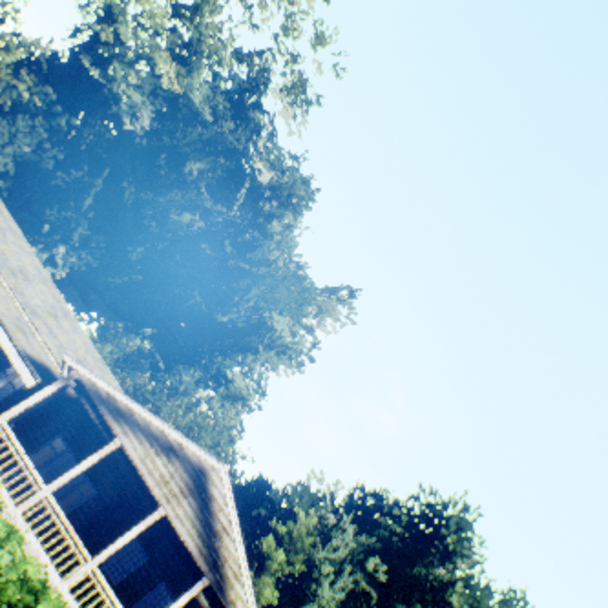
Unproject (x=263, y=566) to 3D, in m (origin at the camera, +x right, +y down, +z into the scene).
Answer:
(-3.14, 18.55, 41.80)

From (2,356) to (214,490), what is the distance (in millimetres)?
9894

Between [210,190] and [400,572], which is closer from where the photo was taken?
[400,572]

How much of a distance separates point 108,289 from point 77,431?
35.5m

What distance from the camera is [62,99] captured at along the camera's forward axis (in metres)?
49.6

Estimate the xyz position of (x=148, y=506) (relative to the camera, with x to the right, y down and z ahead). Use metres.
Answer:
(-5.99, 7.62, 21.81)

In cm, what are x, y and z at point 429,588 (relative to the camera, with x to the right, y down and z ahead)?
(1003, 2349, 5023)

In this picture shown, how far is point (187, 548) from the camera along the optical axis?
18.3m

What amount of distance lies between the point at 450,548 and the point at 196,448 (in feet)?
127

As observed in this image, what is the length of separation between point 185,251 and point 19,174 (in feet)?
49.8

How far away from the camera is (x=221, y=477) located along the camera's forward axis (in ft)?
60.2

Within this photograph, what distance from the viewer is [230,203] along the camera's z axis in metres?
52.7

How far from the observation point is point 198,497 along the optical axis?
18.4m

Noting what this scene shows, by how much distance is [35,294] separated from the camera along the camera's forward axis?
2338 cm

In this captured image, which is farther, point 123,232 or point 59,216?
point 123,232

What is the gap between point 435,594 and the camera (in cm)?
4973

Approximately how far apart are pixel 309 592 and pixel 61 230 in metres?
34.8

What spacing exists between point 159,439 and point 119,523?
5.86m

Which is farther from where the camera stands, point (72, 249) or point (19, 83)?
point (72, 249)

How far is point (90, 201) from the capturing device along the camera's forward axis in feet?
145

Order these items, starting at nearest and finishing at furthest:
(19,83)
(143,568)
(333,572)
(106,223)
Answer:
1. (143,568)
2. (19,83)
3. (333,572)
4. (106,223)

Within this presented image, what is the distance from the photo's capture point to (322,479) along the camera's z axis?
65616mm

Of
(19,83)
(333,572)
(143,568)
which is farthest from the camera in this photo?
(333,572)
